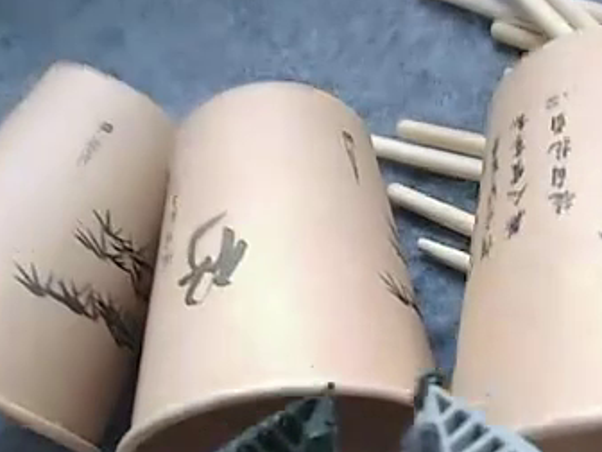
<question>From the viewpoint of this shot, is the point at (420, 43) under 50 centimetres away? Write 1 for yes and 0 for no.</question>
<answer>1</answer>
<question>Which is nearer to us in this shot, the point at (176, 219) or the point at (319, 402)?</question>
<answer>The point at (319, 402)</answer>
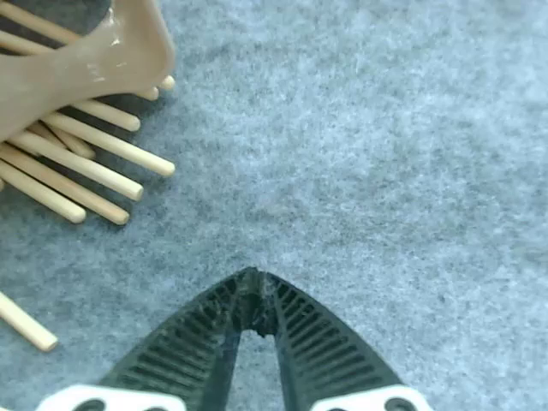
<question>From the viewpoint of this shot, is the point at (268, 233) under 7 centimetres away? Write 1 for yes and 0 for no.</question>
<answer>0</answer>
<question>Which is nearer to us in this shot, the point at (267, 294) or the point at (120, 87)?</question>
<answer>The point at (267, 294)</answer>
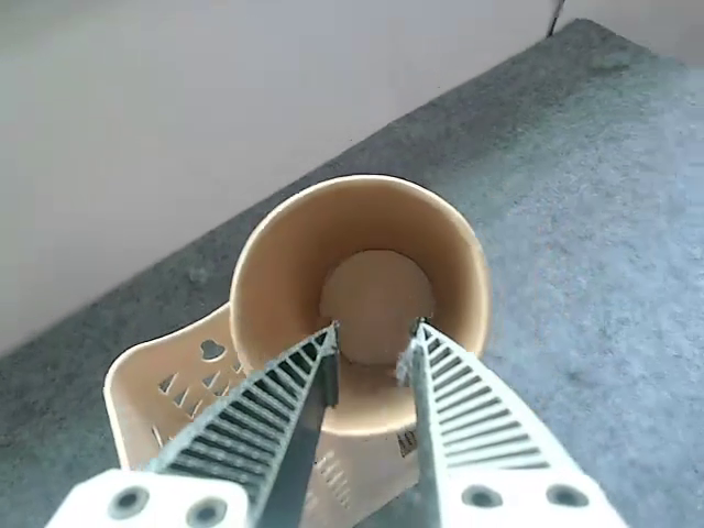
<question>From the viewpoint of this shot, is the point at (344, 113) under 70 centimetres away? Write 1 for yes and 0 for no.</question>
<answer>1</answer>
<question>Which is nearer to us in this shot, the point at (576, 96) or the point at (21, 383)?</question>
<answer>The point at (21, 383)</answer>
